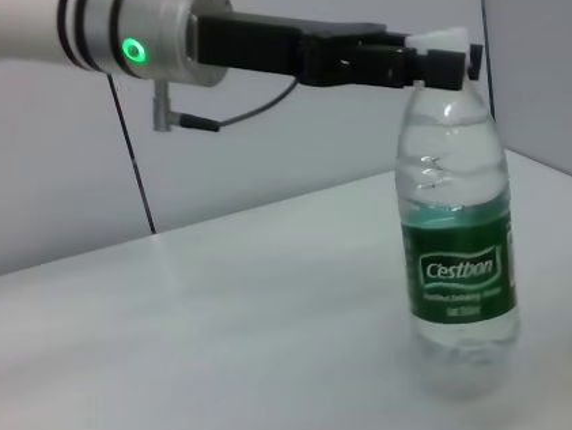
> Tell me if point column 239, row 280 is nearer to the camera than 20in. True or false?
False.
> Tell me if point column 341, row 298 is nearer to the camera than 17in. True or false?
False.
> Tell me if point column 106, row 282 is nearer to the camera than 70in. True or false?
True.
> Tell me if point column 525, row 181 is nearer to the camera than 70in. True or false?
True.
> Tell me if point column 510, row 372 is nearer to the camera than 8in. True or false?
False.
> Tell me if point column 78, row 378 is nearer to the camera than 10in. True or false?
False.
